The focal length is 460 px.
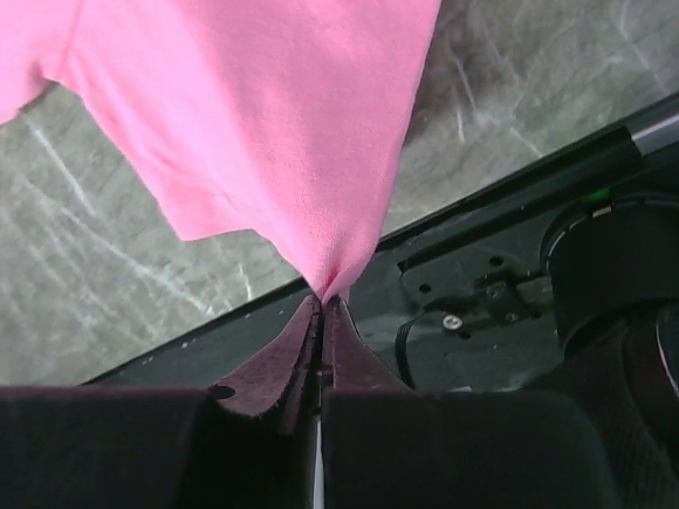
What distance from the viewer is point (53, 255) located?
32.8 centimetres

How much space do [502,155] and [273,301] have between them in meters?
0.168

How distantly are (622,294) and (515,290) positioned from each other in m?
0.083

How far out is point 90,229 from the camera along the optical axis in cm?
29.8

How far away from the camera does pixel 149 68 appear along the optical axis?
203mm

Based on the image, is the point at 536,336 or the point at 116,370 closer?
the point at 536,336

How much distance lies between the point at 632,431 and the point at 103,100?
24.5cm

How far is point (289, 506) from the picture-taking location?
6.9 cm

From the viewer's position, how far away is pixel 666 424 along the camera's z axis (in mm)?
89

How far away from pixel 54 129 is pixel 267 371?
23.4cm

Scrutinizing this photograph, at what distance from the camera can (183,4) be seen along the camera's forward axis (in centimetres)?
17.6

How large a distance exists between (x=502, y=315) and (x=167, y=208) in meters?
0.189

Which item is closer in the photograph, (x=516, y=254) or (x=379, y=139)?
(x=379, y=139)

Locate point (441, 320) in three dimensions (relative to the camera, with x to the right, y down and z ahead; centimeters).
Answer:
(5.7, 3.6, 25.5)

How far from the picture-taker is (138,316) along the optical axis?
0.351m

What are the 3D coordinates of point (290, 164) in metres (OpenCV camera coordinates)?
(-0.018, -0.034, 0.174)

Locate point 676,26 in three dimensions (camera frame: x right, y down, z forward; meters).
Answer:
(0.112, -0.076, 0.150)

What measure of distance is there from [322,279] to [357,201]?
1.18 inches

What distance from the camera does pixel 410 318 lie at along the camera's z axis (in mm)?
273

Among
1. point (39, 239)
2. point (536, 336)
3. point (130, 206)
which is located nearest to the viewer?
point (536, 336)

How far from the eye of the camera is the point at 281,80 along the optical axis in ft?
0.581

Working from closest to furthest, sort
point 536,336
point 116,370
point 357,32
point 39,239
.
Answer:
point 357,32, point 536,336, point 39,239, point 116,370

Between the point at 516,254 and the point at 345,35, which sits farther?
the point at 516,254
